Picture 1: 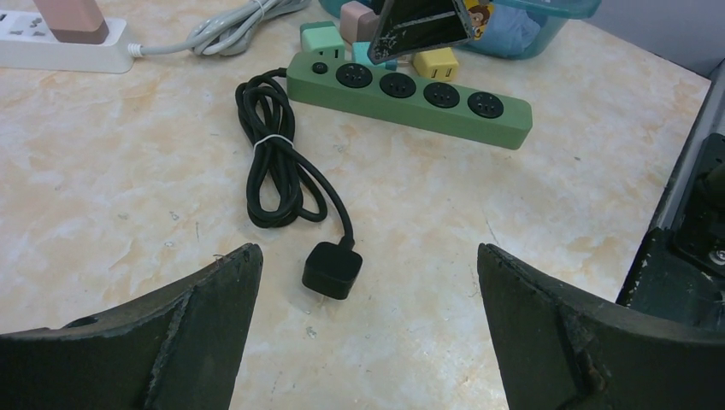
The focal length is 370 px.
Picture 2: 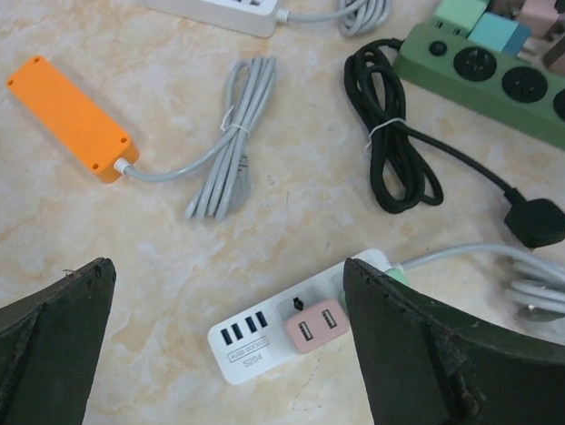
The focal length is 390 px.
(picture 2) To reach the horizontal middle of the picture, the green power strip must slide left.
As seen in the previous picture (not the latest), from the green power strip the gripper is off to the left.
